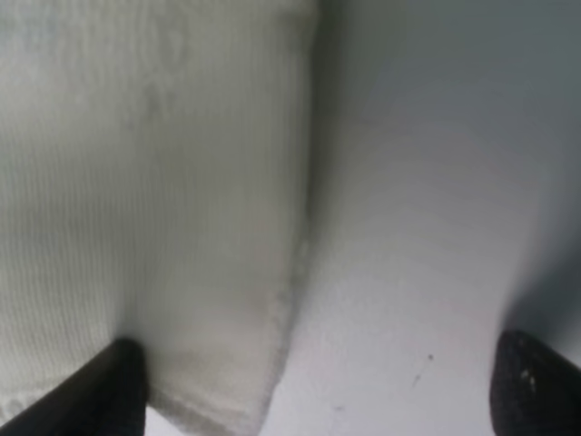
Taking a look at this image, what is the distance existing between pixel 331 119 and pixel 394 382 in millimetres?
61

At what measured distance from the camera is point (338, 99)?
0.331 ft

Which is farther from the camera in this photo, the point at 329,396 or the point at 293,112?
the point at 329,396

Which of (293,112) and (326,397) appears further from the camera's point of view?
(326,397)

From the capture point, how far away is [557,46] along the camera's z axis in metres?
0.096

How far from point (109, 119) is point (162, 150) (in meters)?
0.011

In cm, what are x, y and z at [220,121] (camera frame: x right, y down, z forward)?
(-1.3, -1.7, 10.2)

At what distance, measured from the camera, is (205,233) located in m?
0.110

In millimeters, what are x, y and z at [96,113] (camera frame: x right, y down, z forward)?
(-36, -19, 103)

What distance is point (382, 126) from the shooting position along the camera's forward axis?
0.336 feet

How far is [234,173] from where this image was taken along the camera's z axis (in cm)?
10.5

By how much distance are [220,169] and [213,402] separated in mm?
55

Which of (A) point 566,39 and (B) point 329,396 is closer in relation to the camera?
(A) point 566,39

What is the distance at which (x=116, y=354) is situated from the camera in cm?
10.8

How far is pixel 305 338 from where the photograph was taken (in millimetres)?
120

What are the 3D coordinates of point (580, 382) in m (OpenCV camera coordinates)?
(0.045, 0.026, 0.087)

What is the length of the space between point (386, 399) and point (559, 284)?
1.75 inches

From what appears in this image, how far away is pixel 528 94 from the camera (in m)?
0.099

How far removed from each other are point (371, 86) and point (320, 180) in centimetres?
2.0

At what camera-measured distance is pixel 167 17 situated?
0.313ft
